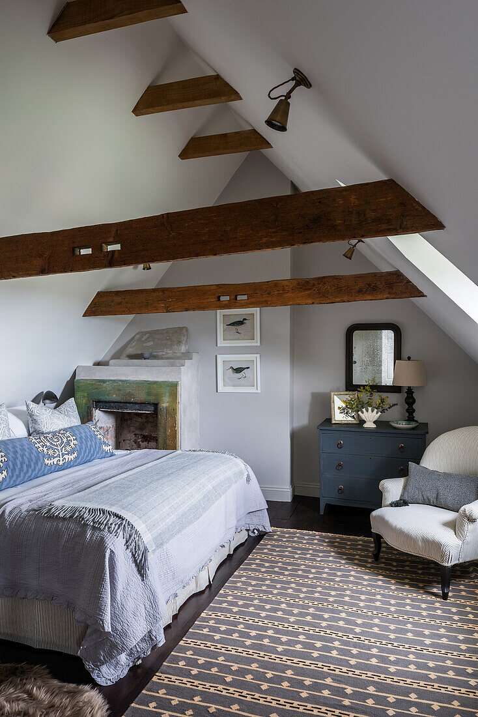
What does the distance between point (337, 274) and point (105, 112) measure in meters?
2.67

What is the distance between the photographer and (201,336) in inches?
205

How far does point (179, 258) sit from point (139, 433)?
3248mm

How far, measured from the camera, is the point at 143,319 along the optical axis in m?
5.46

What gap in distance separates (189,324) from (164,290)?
68cm

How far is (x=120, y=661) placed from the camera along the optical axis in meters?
2.16

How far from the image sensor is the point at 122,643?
2127mm

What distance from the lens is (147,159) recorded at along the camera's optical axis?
3.80 metres

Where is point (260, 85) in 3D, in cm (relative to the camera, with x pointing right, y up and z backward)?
(11, 136, -242)

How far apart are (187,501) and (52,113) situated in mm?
2405

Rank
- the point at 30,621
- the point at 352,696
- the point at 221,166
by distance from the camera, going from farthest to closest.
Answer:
the point at 221,166 → the point at 30,621 → the point at 352,696

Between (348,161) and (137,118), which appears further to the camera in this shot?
(137,118)

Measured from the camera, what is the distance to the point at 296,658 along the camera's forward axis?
230 centimetres

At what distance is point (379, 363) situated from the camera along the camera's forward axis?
4.70 m

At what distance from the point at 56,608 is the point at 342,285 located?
3040mm

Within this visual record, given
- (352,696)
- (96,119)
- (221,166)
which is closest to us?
(352,696)

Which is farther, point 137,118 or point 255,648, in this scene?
point 137,118

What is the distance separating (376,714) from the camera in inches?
76.0

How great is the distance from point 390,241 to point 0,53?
2.22 meters

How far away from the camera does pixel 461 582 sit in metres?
3.09

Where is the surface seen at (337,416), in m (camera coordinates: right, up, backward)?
(0.93, -0.55, -4.60)

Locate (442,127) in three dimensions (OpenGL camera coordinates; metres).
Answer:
(0.46, 0.52, -1.09)

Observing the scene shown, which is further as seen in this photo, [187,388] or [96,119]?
[187,388]
